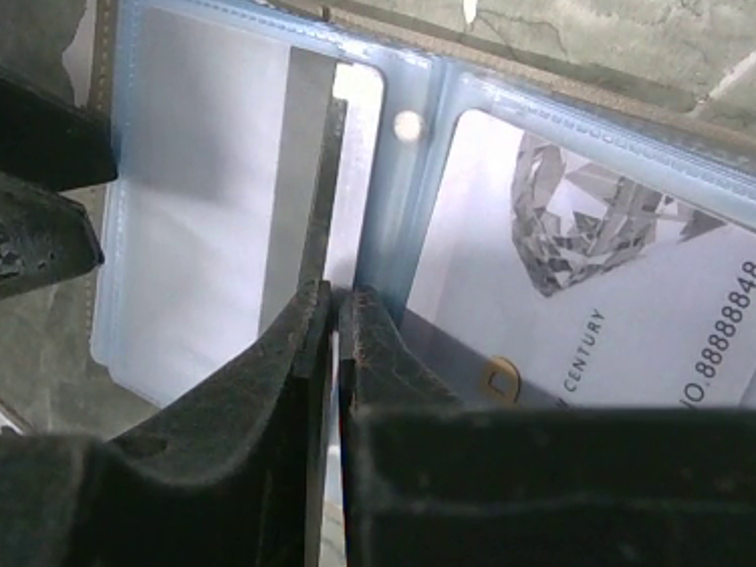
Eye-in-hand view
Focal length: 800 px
Viewing this photo on a small screen that starts at the top and scrolls down, which of the white diamond-print card located at [597, 271] or the thin grey card located at [313, 180] comes into view last? The white diamond-print card.
If a zoomed-in crop is centered on the thin grey card located at [313, 180] and I want it on the white diamond-print card located at [597, 271] instead, which way do I slide the crop, left or right? Right.
If a scanner swept across the photo starting from its right edge, which would it reach first, the white diamond-print card located at [597, 271] or the thin grey card located at [313, 180]? The white diamond-print card.
